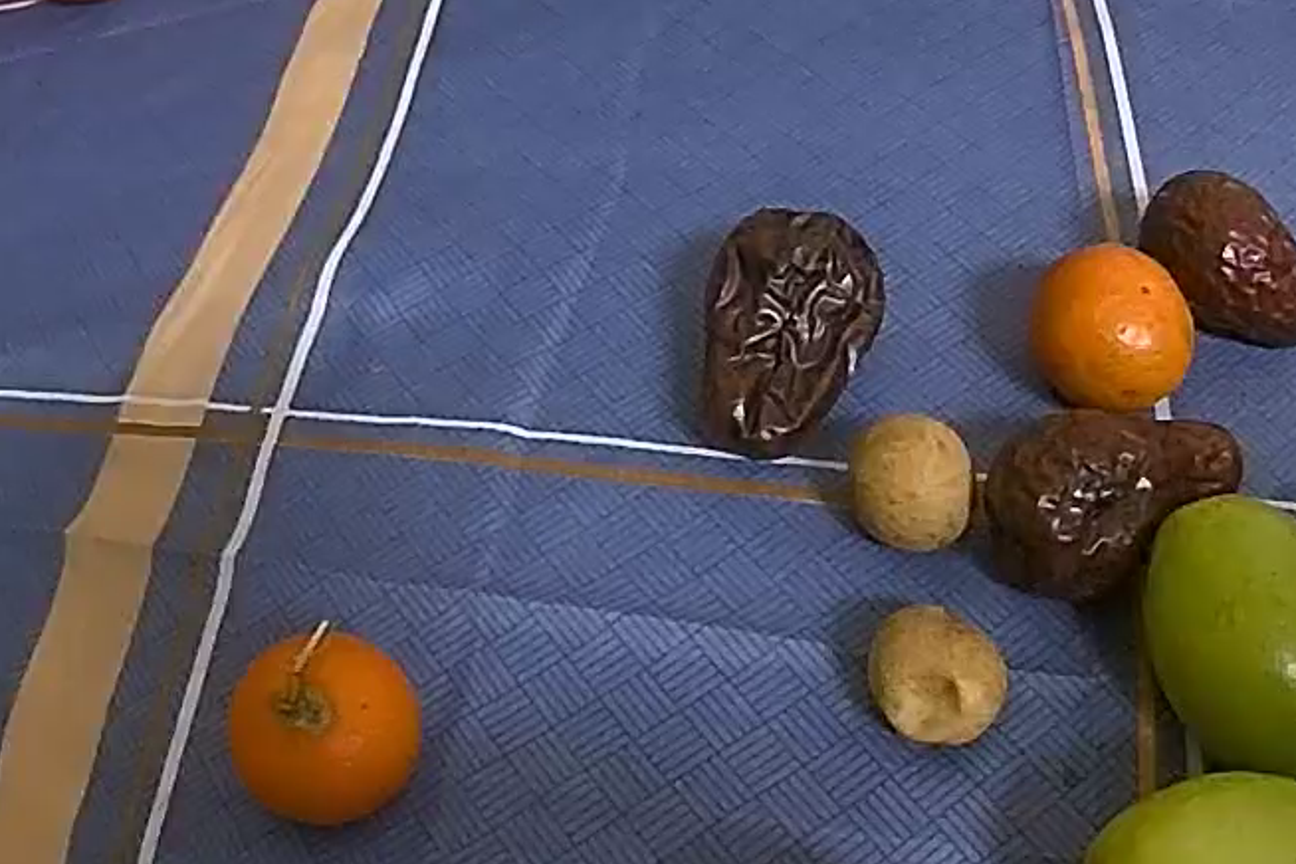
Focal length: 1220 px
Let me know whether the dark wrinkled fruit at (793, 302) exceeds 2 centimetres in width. Yes
